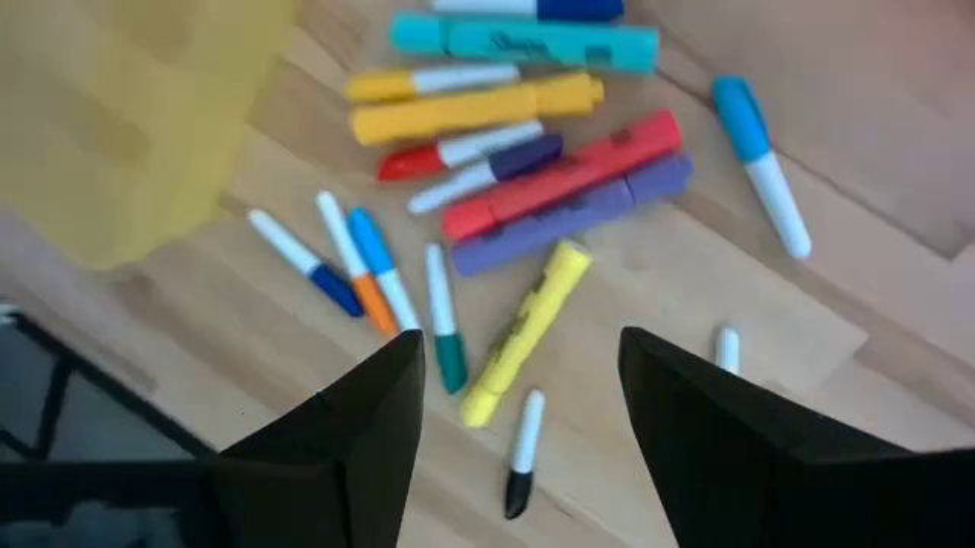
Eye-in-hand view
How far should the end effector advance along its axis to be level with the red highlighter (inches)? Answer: Roughly 5.3 inches.
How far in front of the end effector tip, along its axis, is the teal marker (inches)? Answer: Roughly 5.7 inches.
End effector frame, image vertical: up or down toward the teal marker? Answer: Up.
